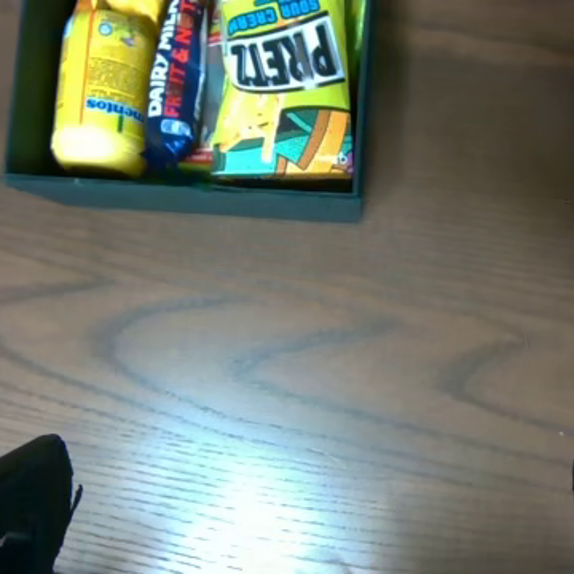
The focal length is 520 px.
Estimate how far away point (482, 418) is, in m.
0.334
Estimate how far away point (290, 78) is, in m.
0.277
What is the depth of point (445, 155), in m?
0.344
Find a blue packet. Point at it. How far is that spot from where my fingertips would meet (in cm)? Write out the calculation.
Where the fingertips would meet: at (313, 474), depth ≈ 9.5 cm
Blue packet: at (179, 62), depth ≈ 30.5 cm
Forward = object depth - fingertip depth = 30.5 - 9.5 = 21.0 cm
Right of the fingertips ≈ -8.0 cm
Down from the fingertips ≈ -16.6 cm
Distance = √(forward² + right² + down²) = √(21.0² + (-8.0)² + (-16.6)²) = 27.9 cm
